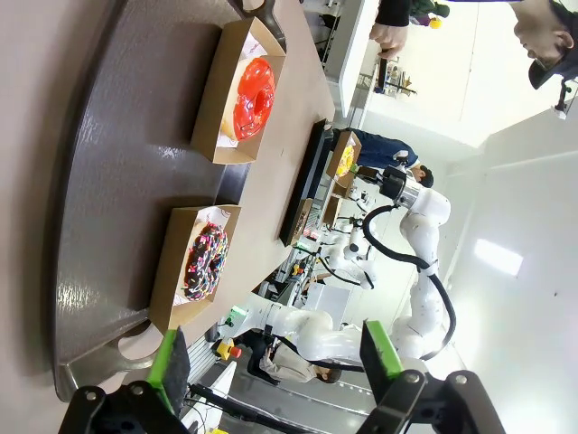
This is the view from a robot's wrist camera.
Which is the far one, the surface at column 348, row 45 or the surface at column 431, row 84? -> The surface at column 431, row 84 lies farther out.
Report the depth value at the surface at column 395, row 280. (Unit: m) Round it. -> It's about 4.2 m away.
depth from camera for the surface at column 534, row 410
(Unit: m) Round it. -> Around 1.5 m.
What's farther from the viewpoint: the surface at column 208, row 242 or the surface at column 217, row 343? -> Farther: the surface at column 217, row 343
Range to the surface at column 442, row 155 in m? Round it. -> It's roughly 4.6 m from the lens.
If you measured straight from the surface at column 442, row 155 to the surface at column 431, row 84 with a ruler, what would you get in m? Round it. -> About 1.1 m, straight-line.
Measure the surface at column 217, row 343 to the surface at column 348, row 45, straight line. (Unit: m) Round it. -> 1.4 m or so.
